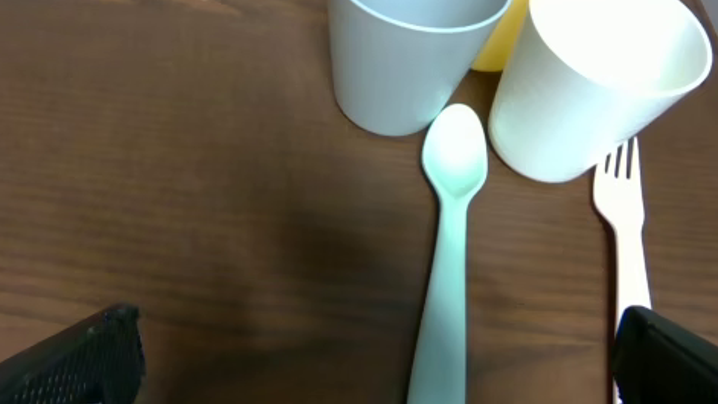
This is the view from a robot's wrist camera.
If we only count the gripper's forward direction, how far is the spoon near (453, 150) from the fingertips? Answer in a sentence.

Counting only the direction the gripper points, the spoon near (453, 150) is ahead of the jaw tips by 15.1 cm.

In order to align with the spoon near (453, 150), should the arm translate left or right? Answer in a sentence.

The spoon near (453, 150) lies to the gripper's right.

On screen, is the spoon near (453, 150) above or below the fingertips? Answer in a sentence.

In the camera image, the spoon near (453, 150) is above the fingertips.

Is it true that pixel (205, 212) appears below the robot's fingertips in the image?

No.

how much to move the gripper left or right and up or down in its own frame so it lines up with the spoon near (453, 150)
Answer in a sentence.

The sideways and vertical offset from the gripper's axis to the spoon near (453, 150) is 4.2 cm to the right and 3.2 cm down.

